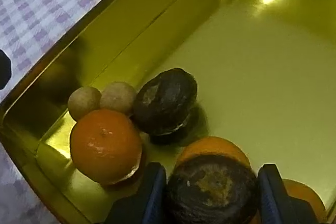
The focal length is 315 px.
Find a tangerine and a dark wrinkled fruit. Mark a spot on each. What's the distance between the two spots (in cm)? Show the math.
Tangerine: at (106, 146), depth: about 15.2 cm
Dark wrinkled fruit: at (165, 102), depth: about 16.3 cm
Offset in the image plane: about 3.7 cm
Depth offset = 16.3 - 15.2 = 1.1 cm
Straight-line distance = sqrt(offset in the image plane^2 + depth offset^2) = sqrt(3.7^2 + 1.1^2) = 3.9 cm
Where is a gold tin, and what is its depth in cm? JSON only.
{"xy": [106, 11], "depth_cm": 19.6}
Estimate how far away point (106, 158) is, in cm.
15.1
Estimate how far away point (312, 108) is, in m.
0.182
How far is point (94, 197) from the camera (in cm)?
16.8
